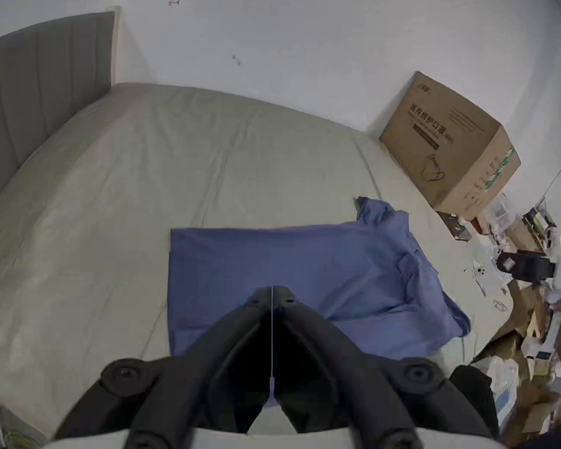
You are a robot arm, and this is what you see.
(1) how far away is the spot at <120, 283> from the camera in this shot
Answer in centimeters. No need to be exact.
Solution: 26 cm.
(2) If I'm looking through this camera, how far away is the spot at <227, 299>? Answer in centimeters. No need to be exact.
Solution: 32 cm.
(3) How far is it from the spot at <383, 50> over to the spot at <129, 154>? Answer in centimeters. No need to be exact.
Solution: 118 cm.
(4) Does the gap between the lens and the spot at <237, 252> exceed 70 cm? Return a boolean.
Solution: False
